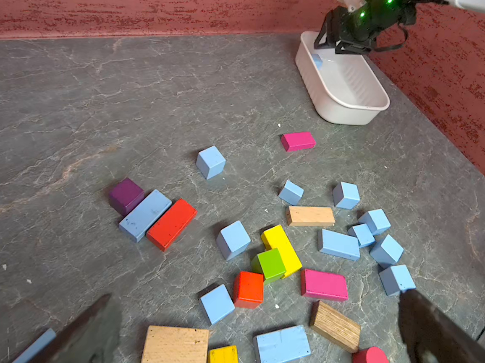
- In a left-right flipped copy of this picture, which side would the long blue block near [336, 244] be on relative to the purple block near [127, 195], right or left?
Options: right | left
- left
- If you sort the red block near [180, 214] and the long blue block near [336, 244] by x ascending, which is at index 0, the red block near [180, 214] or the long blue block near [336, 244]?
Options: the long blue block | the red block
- the red block
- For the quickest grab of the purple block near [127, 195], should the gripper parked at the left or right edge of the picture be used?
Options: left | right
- left
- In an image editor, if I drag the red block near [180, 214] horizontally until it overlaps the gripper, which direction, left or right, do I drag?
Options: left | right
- right
